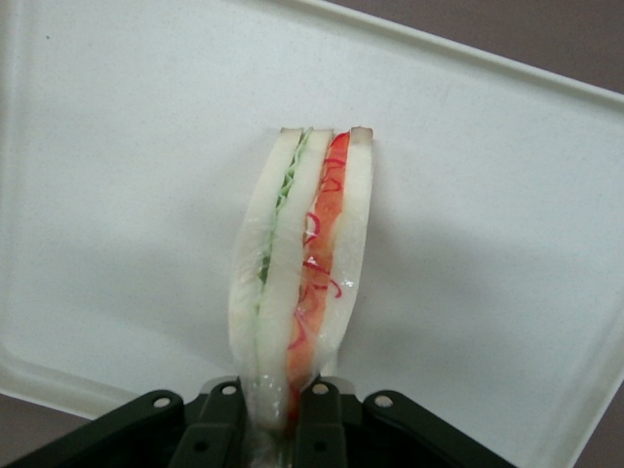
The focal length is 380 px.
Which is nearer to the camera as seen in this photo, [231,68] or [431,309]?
[231,68]

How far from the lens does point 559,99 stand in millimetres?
188

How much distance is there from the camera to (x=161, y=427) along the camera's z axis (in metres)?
0.102

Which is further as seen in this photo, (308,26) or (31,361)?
(31,361)

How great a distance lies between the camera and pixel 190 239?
0.717ft

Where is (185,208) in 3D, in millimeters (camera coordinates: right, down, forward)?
(-73, -18, 214)

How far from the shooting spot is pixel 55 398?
24.7 centimetres

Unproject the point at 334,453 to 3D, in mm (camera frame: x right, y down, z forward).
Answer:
(4, 48, 83)

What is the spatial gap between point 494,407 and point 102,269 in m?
0.253

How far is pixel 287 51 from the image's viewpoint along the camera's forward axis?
19.2 centimetres

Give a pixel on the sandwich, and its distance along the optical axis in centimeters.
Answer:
(303, 274), 13.1 centimeters

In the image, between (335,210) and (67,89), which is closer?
(335,210)

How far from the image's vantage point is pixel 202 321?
23.0 centimetres

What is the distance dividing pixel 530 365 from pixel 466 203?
0.349ft

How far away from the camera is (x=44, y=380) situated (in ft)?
0.806

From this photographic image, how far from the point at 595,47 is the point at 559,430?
217 mm

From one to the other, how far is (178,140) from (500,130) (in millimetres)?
170

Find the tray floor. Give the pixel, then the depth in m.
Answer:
(487, 245), 0.207 m

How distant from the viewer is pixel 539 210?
0.661 ft
